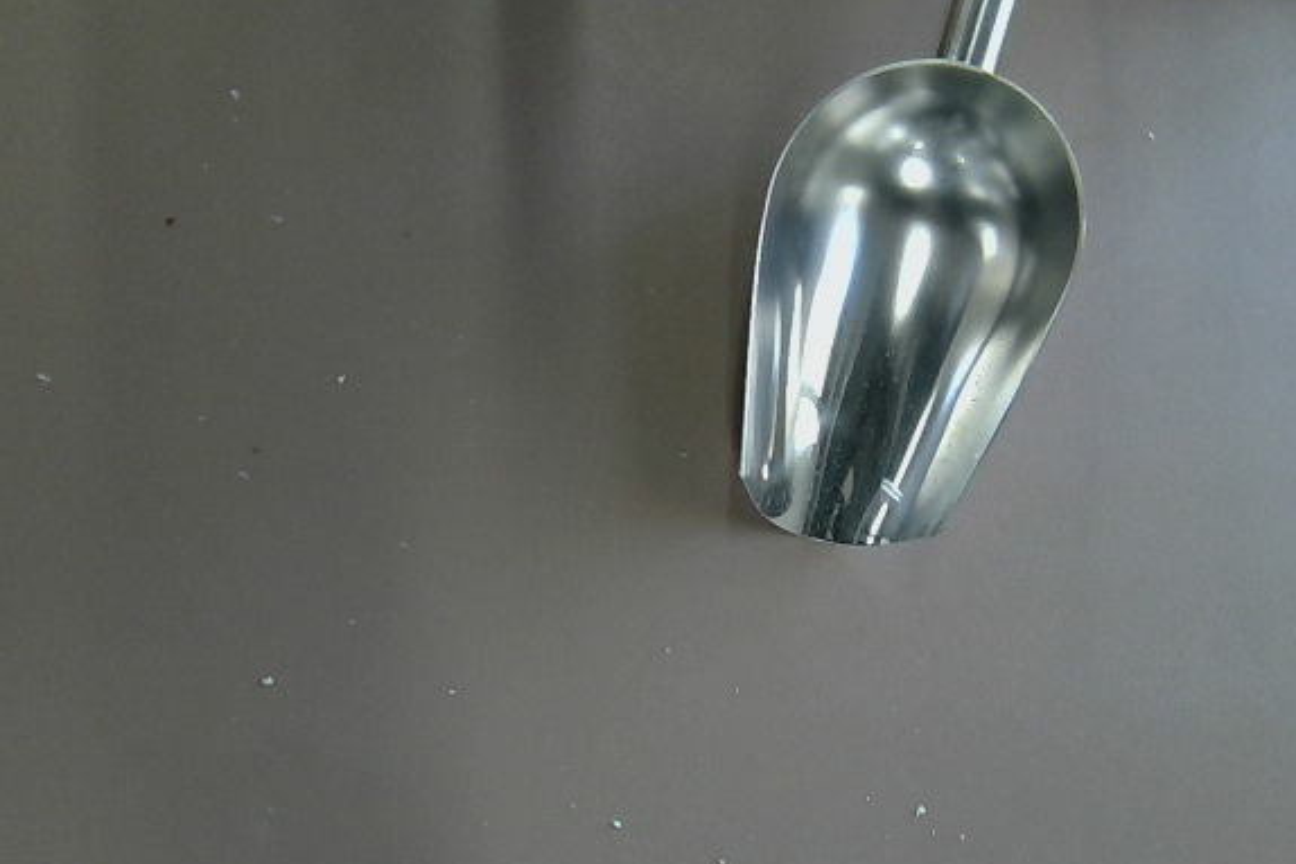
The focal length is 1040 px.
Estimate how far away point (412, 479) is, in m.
0.33
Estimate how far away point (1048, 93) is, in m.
0.36
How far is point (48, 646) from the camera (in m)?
0.31
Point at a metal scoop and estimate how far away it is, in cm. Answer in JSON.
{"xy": [904, 307], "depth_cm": 33.4}
